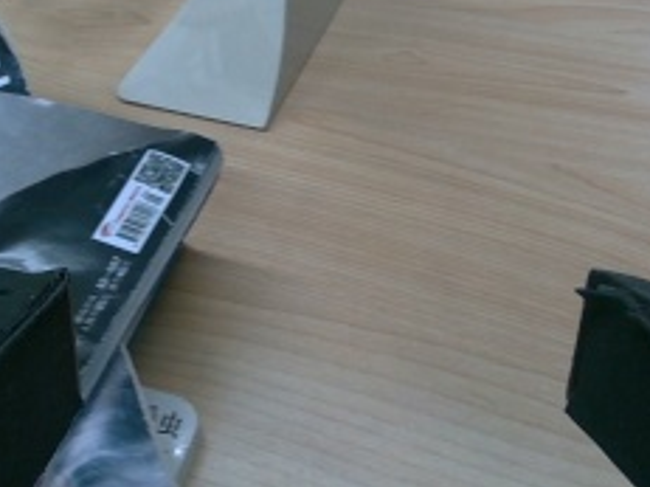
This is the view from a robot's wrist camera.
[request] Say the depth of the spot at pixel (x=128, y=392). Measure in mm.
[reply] Around 151 millimetres.
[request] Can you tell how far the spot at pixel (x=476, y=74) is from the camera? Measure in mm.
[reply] The depth is 302 millimetres.
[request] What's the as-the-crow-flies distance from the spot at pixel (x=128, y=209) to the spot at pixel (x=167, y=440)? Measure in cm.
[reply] Roughly 7.2 centimetres in a straight line.
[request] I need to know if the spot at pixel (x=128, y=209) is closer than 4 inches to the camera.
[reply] no
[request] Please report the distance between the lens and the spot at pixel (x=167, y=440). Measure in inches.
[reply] That's 7.2 inches.
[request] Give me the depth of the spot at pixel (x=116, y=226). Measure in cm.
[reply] 17.4 centimetres, roughly.
